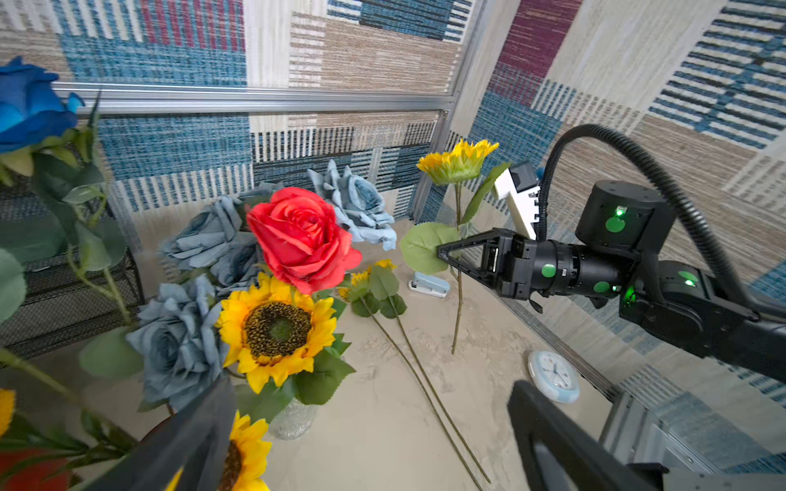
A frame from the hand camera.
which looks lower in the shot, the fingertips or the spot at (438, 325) the fingertips
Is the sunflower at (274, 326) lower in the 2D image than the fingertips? no
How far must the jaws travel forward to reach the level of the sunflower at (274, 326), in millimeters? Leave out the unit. 107
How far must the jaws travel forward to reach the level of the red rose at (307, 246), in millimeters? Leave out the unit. 105
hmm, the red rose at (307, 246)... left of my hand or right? left
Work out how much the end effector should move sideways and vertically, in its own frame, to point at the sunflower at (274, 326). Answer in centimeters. left 8.6 and down 7.2
